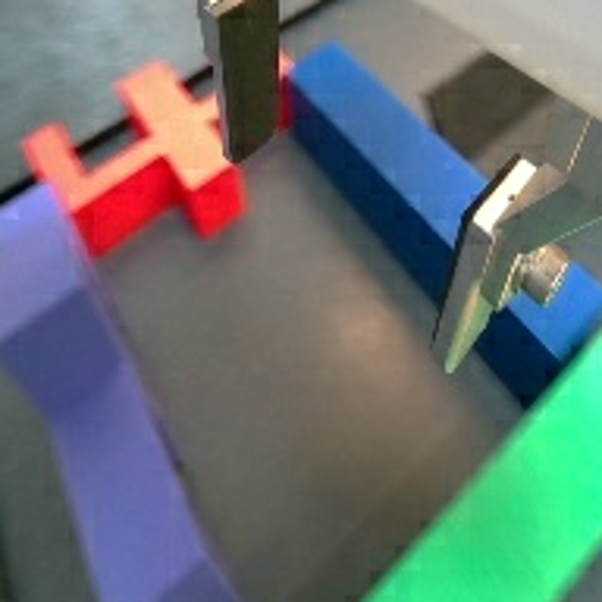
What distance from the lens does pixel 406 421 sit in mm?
227

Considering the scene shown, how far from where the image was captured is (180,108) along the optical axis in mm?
303

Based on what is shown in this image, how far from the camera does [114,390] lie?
0.17m

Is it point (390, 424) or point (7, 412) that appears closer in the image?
point (390, 424)

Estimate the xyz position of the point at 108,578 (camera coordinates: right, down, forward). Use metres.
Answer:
(-0.056, 0.060, 0.140)

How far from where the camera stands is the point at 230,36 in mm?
129

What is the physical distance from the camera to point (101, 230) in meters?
0.29

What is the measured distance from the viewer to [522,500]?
0.17 metres

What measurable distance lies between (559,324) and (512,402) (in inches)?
1.54

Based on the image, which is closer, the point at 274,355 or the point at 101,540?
the point at 101,540

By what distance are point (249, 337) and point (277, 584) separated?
96 mm

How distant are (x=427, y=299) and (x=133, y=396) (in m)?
0.16

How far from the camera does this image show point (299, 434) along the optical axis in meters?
0.23

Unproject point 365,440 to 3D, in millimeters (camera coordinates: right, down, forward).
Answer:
(30, 48, 225)

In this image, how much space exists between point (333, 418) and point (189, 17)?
0.25 m

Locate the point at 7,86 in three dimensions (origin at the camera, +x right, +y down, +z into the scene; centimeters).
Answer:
(-18.7, -10.3, 31.8)

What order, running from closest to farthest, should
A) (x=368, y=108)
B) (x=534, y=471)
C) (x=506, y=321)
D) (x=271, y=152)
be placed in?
(x=534, y=471)
(x=506, y=321)
(x=368, y=108)
(x=271, y=152)

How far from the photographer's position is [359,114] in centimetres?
27.5

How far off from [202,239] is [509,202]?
0.21 m

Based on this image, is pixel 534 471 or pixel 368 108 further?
pixel 368 108

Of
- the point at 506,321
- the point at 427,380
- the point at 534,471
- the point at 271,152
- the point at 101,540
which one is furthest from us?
the point at 271,152

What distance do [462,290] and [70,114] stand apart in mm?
301

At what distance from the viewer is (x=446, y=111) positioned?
0.929 ft
